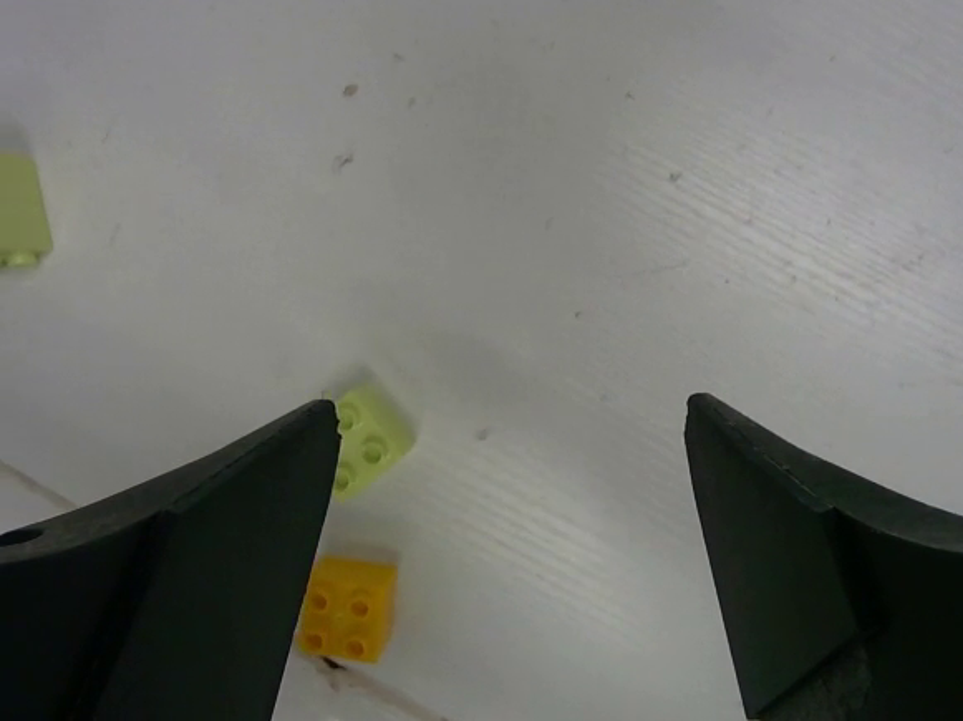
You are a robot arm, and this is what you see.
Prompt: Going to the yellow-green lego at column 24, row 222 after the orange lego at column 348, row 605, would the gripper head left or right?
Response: left

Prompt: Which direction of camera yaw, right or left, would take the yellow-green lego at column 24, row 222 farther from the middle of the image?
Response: right

